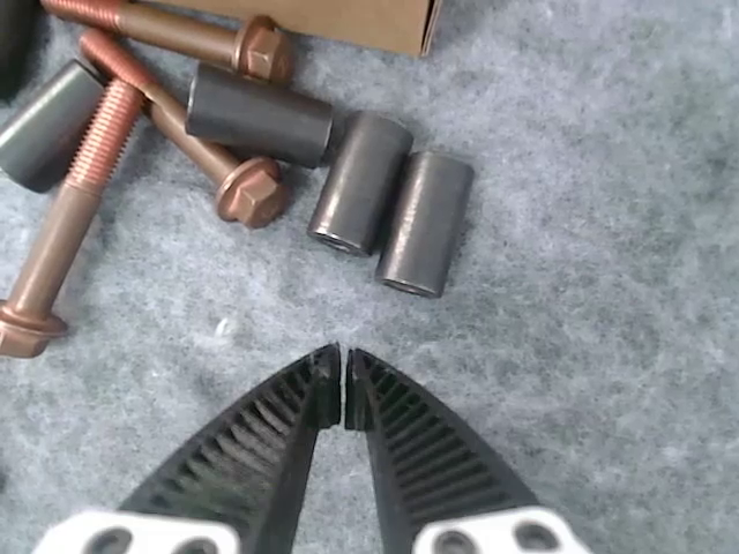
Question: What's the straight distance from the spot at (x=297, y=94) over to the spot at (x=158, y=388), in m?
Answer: ~0.086 m

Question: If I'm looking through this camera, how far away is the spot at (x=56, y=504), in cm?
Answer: ~13.9 cm

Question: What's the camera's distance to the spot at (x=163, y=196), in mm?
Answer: ~147 mm

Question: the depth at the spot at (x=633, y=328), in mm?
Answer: ~137 mm

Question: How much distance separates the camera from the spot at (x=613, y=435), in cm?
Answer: ~13.4 cm

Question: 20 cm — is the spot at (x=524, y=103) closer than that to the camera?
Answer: yes

